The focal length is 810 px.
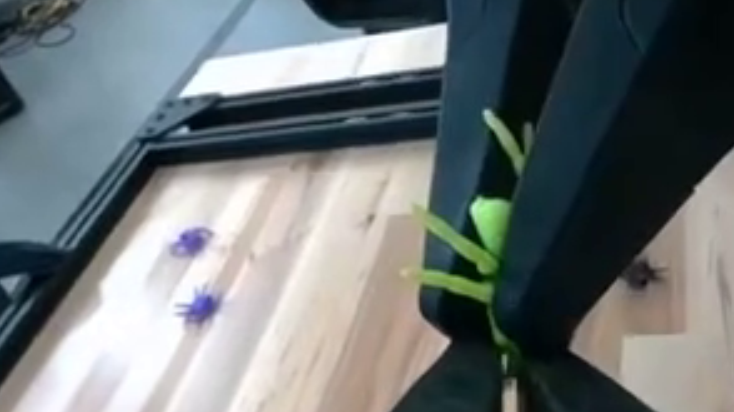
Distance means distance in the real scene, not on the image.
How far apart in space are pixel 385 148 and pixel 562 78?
1.782 feet

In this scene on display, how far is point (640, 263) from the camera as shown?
17.99 inches

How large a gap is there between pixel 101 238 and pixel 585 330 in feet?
1.332

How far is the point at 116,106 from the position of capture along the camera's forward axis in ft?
10.309

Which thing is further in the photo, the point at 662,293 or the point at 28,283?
the point at 28,283

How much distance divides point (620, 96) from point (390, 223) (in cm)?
47.3

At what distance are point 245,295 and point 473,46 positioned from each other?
0.462 metres

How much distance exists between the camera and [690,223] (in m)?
0.470

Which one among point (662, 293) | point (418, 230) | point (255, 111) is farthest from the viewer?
point (255, 111)

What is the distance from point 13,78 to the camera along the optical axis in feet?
12.243

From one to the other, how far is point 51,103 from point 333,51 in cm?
286.2

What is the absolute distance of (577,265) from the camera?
0.098 meters

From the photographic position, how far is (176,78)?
10.440ft

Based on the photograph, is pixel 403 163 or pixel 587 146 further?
pixel 403 163

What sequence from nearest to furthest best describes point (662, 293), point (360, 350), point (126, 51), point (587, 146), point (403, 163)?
point (587, 146) → point (662, 293) → point (360, 350) → point (403, 163) → point (126, 51)

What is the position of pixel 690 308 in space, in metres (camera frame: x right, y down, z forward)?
(0.174, 0.055, 0.419)

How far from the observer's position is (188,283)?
58.8cm

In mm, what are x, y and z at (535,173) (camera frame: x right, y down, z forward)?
(21, -4, 97)

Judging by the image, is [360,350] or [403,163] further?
[403,163]

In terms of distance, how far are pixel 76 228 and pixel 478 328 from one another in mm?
614

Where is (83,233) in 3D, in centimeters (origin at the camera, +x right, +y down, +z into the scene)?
(-22.0, 2.2, 65.6)

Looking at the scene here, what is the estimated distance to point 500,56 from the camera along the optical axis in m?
0.108

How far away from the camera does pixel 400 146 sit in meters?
0.637
